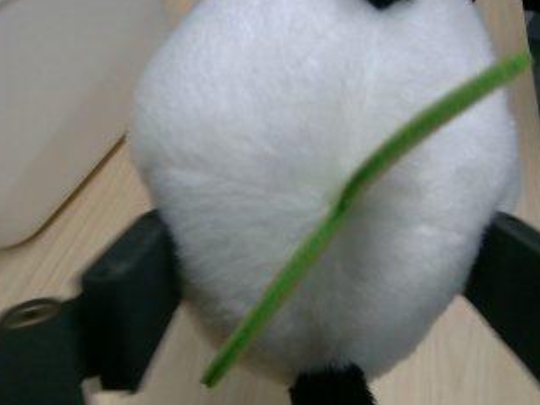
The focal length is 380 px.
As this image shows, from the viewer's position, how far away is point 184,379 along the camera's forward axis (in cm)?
23.7

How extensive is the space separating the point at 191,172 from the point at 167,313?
0.032 metres

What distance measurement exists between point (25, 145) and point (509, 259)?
28.6cm

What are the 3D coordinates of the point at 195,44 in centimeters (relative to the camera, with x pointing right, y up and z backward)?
(-1.5, 3.3, -7.8)

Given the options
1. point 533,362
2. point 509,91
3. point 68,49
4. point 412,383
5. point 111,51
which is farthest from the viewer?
point 509,91

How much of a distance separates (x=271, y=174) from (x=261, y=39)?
0.027m

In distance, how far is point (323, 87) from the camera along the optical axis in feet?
0.235

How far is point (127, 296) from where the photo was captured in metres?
0.067

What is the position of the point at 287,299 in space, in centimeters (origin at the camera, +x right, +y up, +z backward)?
(0.4, -2.0, -7.7)

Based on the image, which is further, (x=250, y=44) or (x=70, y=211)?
(x=70, y=211)

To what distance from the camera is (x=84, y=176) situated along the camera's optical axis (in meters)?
0.316

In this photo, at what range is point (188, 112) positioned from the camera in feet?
0.250

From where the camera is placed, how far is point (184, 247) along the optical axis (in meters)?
0.082

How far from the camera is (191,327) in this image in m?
0.253

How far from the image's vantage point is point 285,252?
0.076 metres

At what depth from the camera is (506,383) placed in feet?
0.712

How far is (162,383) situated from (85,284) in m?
0.202

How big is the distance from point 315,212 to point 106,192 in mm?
284

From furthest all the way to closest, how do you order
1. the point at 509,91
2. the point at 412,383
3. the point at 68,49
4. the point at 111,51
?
the point at 509,91 → the point at 111,51 → the point at 68,49 → the point at 412,383

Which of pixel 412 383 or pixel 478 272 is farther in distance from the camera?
pixel 412 383

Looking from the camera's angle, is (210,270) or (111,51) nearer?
(210,270)

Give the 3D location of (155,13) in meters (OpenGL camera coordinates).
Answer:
(-0.096, 0.159, -0.321)

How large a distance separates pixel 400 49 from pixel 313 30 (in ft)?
0.056
